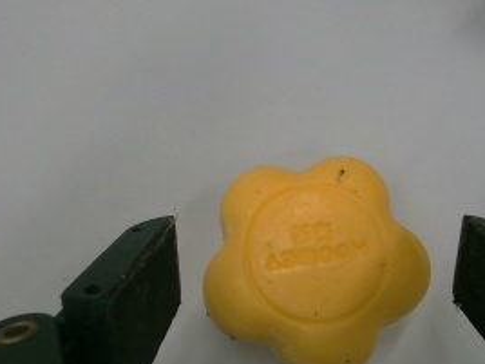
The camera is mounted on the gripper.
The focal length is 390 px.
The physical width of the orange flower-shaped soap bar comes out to 6 centimetres.
